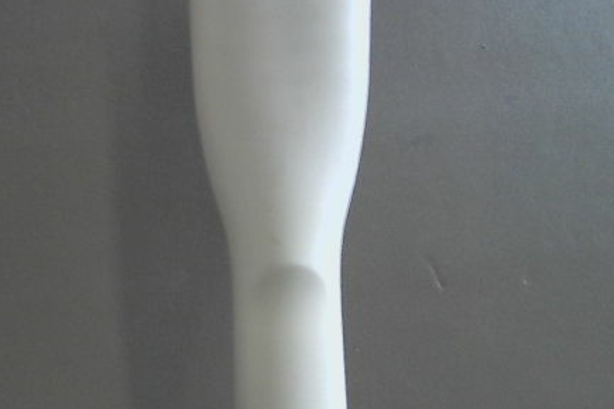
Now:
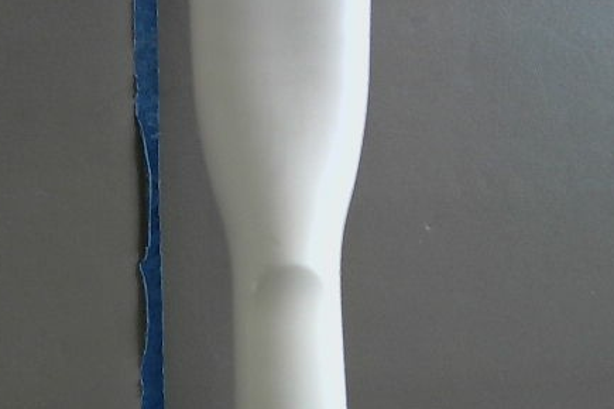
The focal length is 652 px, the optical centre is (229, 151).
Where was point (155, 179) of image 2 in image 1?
hidden
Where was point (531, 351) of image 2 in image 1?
out of view
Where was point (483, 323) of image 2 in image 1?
[577, 364]
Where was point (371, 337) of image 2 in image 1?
[481, 384]
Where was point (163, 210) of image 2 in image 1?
hidden
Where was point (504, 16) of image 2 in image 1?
[586, 91]
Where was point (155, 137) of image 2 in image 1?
hidden
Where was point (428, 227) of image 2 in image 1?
[527, 282]
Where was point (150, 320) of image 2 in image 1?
hidden
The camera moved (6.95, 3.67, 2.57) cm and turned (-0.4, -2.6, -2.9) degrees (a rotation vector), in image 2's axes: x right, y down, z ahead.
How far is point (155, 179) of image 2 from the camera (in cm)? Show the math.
In image 1: hidden, so can't triangulate
Depth by eye: about 27.9 cm
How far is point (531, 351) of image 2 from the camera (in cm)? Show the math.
In image 1: out of view, so can't triangulate
Depth by eye: about 29.9 cm
